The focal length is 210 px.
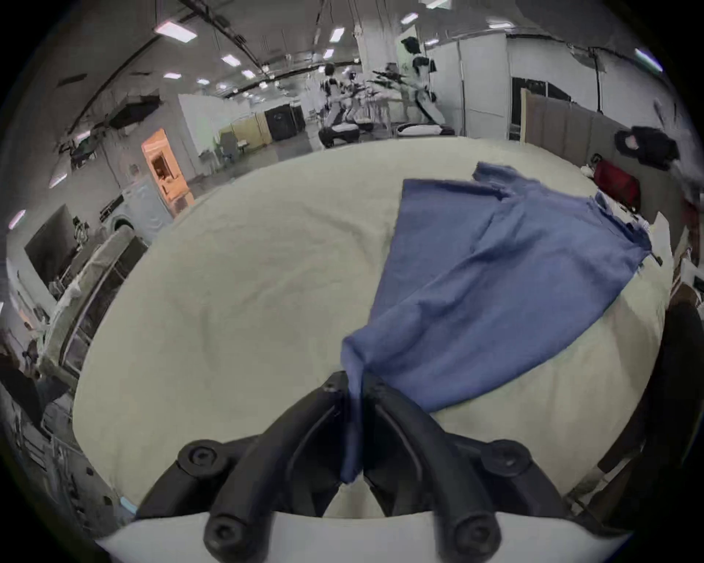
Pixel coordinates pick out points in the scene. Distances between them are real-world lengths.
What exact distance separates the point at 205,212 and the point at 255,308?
589 mm

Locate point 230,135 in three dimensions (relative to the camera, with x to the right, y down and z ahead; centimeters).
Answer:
(-344.0, -413.9, 424.5)

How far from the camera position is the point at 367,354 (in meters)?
0.155

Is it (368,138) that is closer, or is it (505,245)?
(505,245)

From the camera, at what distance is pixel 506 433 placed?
0.097m

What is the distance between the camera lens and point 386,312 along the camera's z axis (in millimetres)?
181

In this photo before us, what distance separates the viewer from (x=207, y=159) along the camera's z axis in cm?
453.2

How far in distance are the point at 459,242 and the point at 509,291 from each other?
89 millimetres

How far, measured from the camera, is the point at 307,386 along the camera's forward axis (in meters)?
0.152

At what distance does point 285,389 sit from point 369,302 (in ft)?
0.364

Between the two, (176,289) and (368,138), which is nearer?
(176,289)

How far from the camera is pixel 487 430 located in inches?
4.14

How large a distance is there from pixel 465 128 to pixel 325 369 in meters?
3.856

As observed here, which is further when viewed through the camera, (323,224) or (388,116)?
(388,116)

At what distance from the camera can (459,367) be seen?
147 millimetres

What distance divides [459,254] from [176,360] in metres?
0.364

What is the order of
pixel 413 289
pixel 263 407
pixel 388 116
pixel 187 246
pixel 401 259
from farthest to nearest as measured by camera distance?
1. pixel 388 116
2. pixel 187 246
3. pixel 401 259
4. pixel 413 289
5. pixel 263 407

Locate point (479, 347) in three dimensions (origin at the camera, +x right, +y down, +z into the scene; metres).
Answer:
(0.109, 0.057, 0.153)

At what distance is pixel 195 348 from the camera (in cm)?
19.2

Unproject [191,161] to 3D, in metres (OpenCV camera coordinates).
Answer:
(-4.862, -3.631, 4.330)

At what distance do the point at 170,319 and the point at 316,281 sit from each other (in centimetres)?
24.3

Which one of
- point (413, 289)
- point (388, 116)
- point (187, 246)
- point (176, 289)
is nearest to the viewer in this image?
point (413, 289)

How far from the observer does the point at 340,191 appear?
0.413 metres
